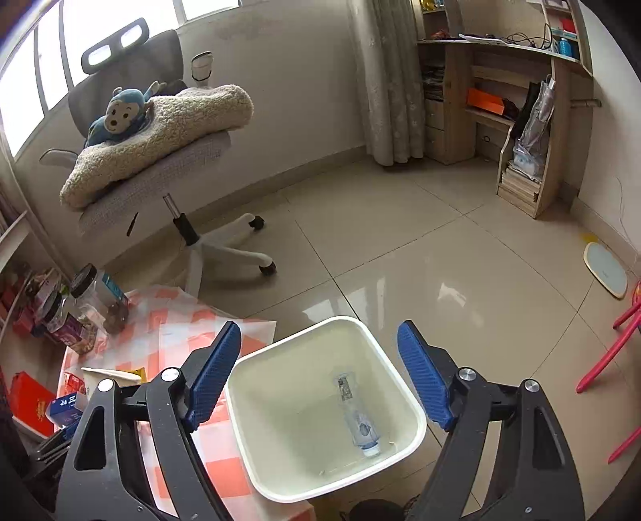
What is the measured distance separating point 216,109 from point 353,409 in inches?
28.19

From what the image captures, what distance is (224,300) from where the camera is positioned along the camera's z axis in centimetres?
80.5

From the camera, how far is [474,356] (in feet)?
1.624

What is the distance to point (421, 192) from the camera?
1.034 metres

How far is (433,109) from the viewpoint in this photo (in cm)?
102.0

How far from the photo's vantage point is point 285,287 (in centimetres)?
79.6

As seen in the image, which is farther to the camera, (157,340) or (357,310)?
(357,310)

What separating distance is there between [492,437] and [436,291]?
17.56 inches

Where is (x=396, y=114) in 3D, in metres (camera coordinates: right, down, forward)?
(0.365, -0.714, 1.004)

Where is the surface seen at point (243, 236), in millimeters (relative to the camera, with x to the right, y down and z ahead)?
(-341, -112, 1060)

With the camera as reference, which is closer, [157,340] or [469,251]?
[157,340]

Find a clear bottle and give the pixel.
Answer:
(357, 417)

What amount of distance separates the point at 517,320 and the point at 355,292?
0.500 meters

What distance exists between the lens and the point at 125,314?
1.491ft

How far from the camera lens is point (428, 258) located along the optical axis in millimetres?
757

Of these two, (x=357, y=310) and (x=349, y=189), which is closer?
(x=357, y=310)

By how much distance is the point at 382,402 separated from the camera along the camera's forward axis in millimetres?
401

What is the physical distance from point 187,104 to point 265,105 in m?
0.763
